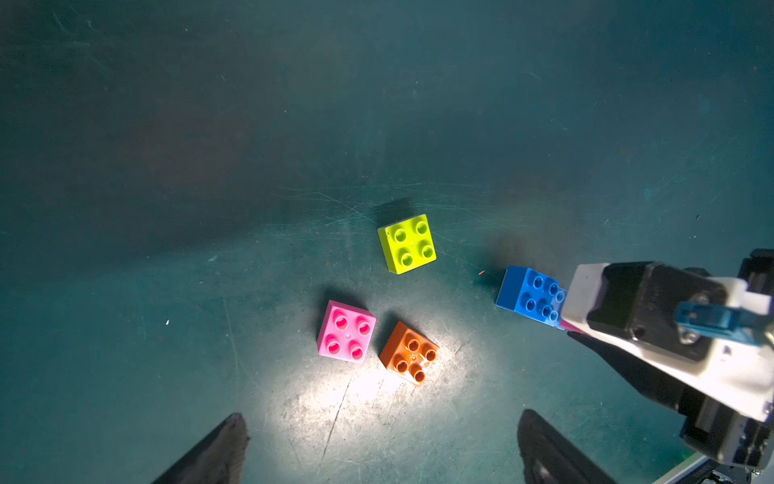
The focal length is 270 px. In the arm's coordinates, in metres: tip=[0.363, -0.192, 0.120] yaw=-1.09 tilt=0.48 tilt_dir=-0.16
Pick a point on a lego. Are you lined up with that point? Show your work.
Lego: at (348, 323)
Spot straight below the gripper: (345, 321)
Gap right in the picture: about 0.002 m
Gap up in the picture: about -0.002 m
Picture right, in the arm's axes = (cos(yaw), sin(yaw)) = (cos(-1.09), sin(-1.09)) = (0.462, -0.887)
Picture up, in the arm's axes = (-sin(yaw), cos(yaw)) = (0.887, 0.462)
Move = gap right * picture right + gap up * picture up = 0.002 * (0.462, -0.887) + (-0.002) * (0.887, 0.462) = (-0.001, -0.003) m
Goal = tip + move = (0.363, -0.192) + (-0.001, -0.003) = (0.362, -0.195) m
Length of the move = sqrt((-0.001)^2 + (-0.003)^2) = 0.003 m
Lined up (within 0.02 m)? 0.003 < 0.02, so yes
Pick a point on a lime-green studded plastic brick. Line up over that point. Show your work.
Lime-green studded plastic brick: at (404, 237)
Spot straight below the gripper: (345, 321)
Gap right in the picture: about 0.041 m
Gap up in the picture: about 0.050 m
Picture right, in the arm's axes = (cos(yaw), sin(yaw)) = (cos(-1.09), sin(-1.09)) = (0.462, -0.887)
Picture up, in the arm's axes = (-sin(yaw), cos(yaw)) = (0.887, 0.462)
Move = gap right * picture right + gap up * picture up = 0.041 * (0.462, -0.887) + 0.050 * (0.887, 0.462) = (0.063, -0.013) m
Goal = tip + move = (0.363, -0.192) + (0.063, -0.013) = (0.426, -0.205) m
Length of the move = sqrt(0.063^2 + (-0.013)^2) = 0.064 m
Lined up before moving (within 0.02 m)? 0.064 >= 0.02, so no
